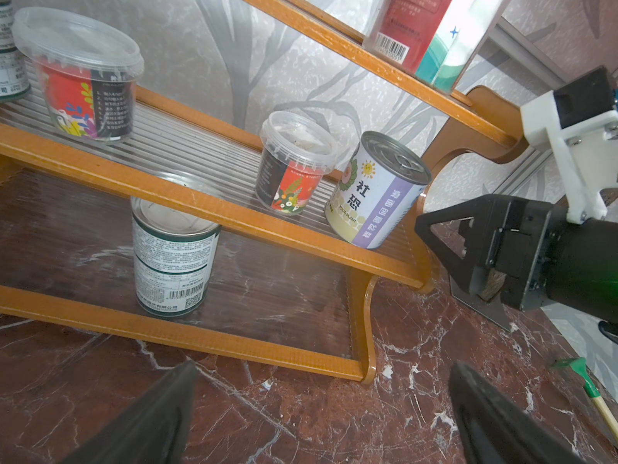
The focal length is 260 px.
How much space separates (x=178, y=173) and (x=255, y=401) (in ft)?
0.751

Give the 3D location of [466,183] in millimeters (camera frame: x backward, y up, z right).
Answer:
(-767, 137, 477)

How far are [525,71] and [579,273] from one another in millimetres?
623

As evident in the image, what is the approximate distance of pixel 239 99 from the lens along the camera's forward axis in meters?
0.463

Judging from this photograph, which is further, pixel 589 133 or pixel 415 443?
pixel 415 443

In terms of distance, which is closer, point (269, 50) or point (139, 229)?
point (139, 229)

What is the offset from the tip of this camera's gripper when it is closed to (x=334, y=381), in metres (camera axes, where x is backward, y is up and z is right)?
(-0.230, -0.126, 0.028)

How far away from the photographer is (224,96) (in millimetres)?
455

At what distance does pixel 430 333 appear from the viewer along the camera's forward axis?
0.439 m

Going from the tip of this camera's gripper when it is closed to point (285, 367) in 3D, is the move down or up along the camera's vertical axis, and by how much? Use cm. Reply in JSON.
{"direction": "down", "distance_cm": 10.3}

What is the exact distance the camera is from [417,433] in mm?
321

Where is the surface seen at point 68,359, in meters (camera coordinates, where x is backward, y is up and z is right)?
(-0.247, -0.109, -0.219)

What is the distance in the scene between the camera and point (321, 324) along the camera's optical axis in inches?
14.56

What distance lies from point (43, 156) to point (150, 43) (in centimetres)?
29.0

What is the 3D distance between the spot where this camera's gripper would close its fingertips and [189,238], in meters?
0.166

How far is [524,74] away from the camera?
0.556 metres

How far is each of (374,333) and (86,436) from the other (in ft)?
1.091

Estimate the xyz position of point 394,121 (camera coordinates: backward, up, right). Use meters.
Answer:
(-0.568, 0.228, 0.190)

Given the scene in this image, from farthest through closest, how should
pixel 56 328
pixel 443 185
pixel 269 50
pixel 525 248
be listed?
pixel 443 185 > pixel 269 50 > pixel 56 328 > pixel 525 248

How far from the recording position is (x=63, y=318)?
0.246 meters

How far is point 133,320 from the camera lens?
0.266 m

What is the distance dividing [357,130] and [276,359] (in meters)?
0.454

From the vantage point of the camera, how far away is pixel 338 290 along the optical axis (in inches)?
16.58

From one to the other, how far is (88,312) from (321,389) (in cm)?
25.5

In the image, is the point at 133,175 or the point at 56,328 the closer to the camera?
the point at 133,175

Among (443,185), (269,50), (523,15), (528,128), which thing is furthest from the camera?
(443,185)

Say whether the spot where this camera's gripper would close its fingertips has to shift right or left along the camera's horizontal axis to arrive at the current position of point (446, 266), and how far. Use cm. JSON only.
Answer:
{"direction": "right", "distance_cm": 10.7}
